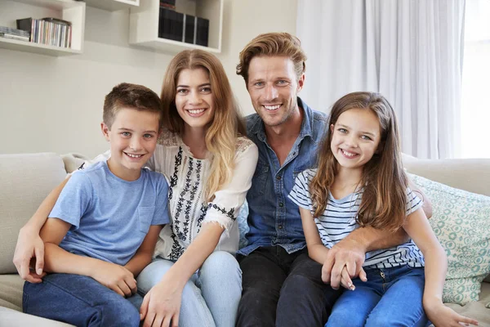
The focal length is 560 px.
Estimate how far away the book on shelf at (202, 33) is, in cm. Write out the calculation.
Edges: (203, 18), (201, 46)
Actual size ~ 17.2 cm
Size in pixels = sqrt((203 - 201)**2 + (46 - 18)**2) = 28 px
Depth = focal length * actual size / size in pixels = 560 * 17.2 / 28 = 344.0 cm
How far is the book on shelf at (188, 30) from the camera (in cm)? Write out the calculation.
Edges: (190, 14), (188, 43)
Actual size ~ 17.2 cm
Size in pixels = sqrt((190 - 188)**2 + (43 - 14)**2) = 29 px
Depth = focal length * actual size / size in pixels = 560 * 17.2 / 29 = 332.1 cm
